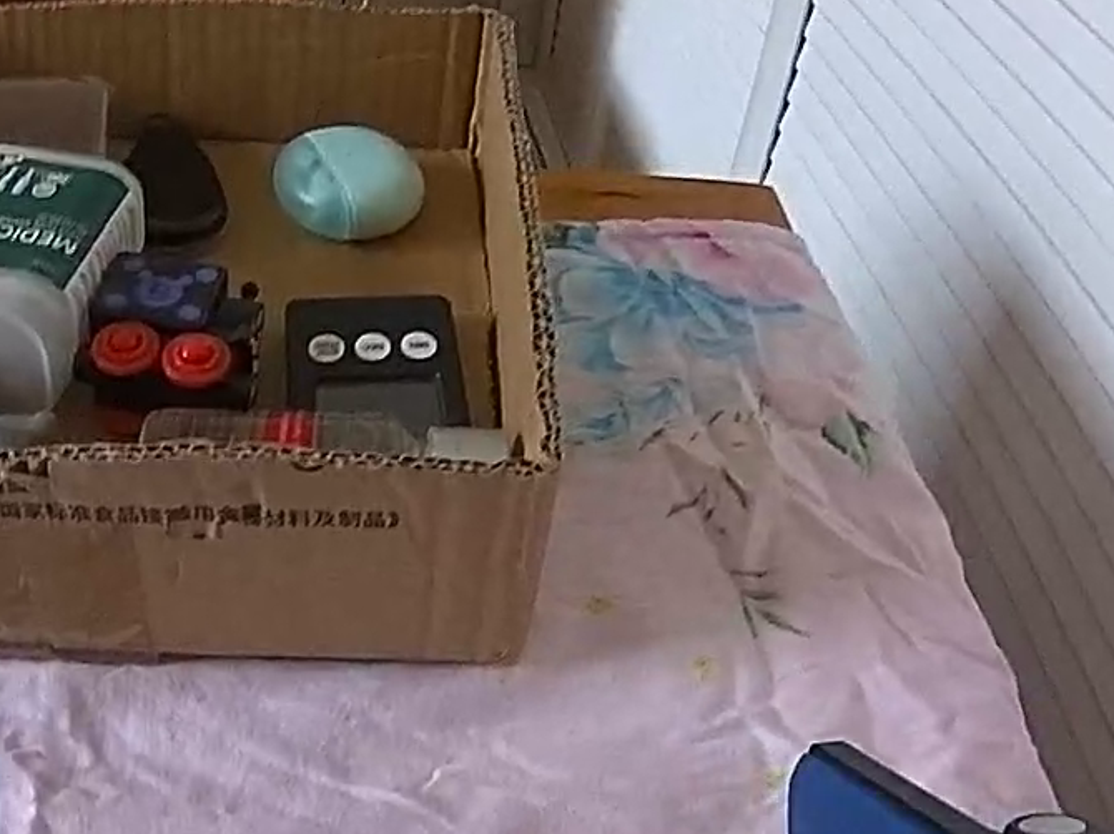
### One statement says the open cardboard box at <103, 540> is right of the image centre; another says it is left. Which should be accepted, the second or the first? Return JSON.
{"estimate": "the second"}

### Splitting the photo down the middle, which half would be safe to throw away if the teal oval case at <346, 185> is needed, left or right? Return JSON.
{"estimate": "right"}

